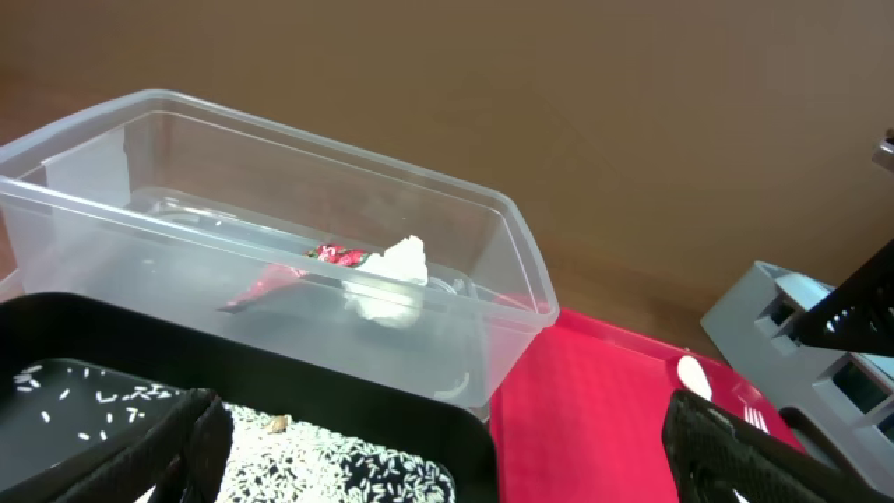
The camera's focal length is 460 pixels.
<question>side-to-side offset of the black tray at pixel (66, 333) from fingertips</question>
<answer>Left 8.3 inches.</answer>
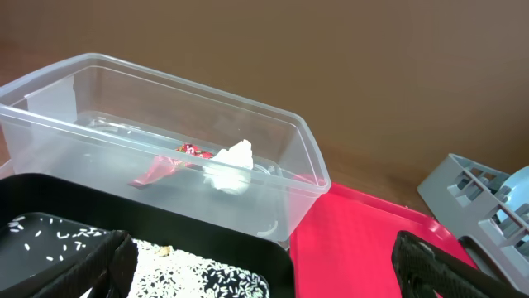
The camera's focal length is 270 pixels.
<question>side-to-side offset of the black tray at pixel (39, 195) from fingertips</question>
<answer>Left 8.3 inches.</answer>
